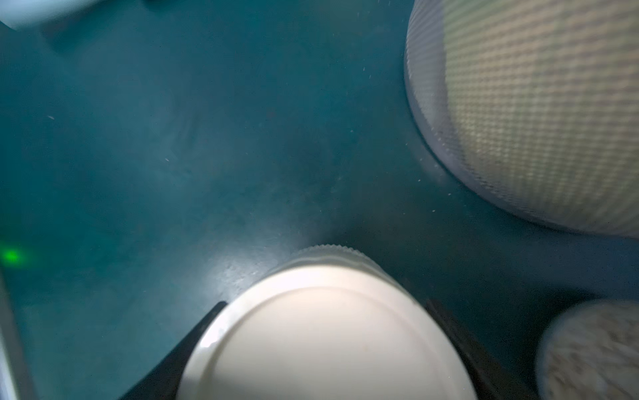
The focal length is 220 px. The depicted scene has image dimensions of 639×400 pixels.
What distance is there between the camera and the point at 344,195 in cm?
16.0

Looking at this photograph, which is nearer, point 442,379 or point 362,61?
point 442,379

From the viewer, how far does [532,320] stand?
131mm

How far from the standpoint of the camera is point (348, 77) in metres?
0.176

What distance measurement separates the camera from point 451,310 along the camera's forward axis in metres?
0.138

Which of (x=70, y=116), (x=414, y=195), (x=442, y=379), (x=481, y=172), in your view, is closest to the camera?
(x=442, y=379)

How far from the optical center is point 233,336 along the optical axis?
0.067 meters

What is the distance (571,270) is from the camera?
0.133 metres

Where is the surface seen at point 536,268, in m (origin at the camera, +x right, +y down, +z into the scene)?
(0.132, 0.046, 0.135)

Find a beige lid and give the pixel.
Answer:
(324, 339)

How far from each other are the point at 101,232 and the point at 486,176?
0.283m

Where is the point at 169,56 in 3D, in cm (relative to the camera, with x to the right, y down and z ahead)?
(-13.8, -11.2, 20.5)

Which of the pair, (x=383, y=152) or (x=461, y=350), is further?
(x=383, y=152)

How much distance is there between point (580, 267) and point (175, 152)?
288 millimetres

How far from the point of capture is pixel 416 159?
0.157 m

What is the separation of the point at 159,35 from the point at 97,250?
185mm

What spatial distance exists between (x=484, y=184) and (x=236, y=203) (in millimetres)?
168

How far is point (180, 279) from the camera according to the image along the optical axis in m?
0.165
